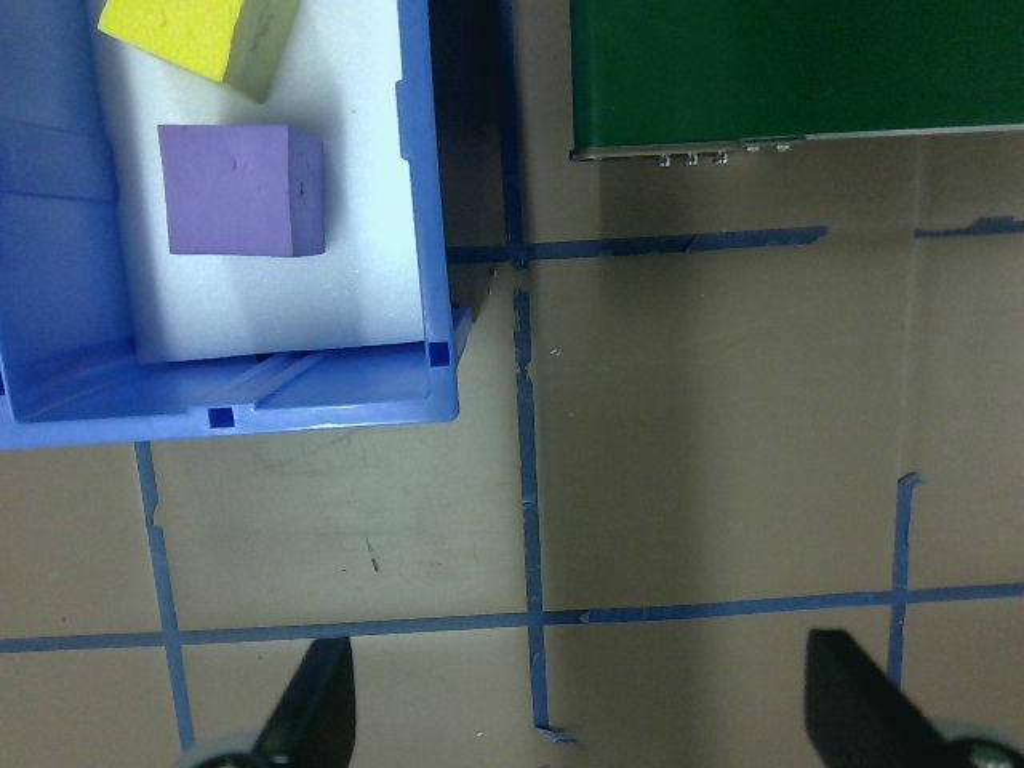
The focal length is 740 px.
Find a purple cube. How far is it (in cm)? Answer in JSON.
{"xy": [242, 189], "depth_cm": 34.2}
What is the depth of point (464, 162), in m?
0.428
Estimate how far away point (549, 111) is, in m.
0.421
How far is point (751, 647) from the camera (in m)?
0.492
